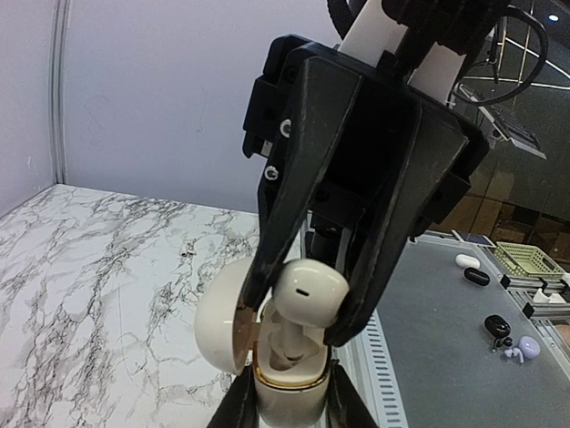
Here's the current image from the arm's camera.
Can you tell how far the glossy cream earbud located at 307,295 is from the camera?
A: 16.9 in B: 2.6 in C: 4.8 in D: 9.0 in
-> B
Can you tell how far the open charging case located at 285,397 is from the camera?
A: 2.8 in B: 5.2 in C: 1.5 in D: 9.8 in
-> A
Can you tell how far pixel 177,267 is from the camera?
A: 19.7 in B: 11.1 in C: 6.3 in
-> A
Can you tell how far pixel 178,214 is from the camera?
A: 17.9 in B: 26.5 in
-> B
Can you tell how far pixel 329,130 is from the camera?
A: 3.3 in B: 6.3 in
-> A
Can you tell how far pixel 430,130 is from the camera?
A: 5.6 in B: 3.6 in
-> B
